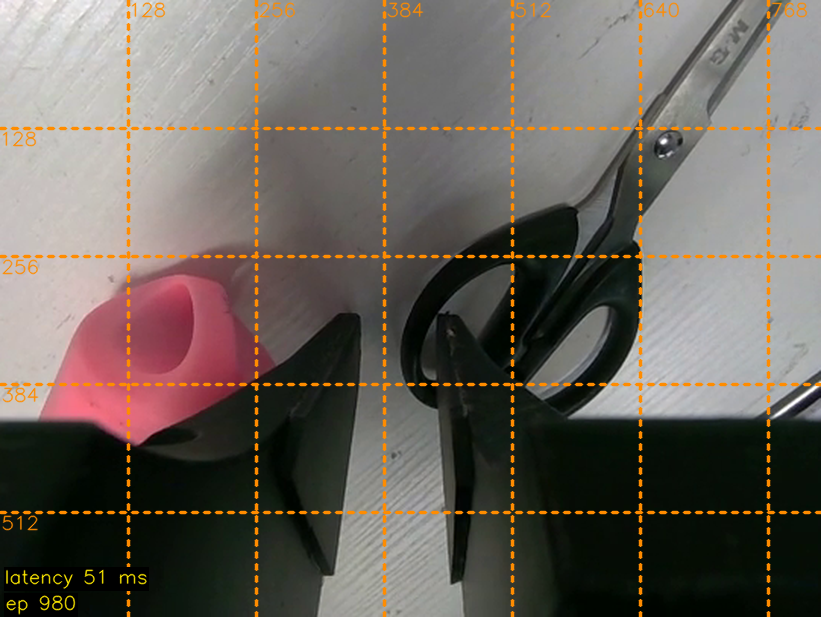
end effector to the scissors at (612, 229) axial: 0.018 meters
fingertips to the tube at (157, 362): 0.056 meters
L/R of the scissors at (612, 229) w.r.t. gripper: right
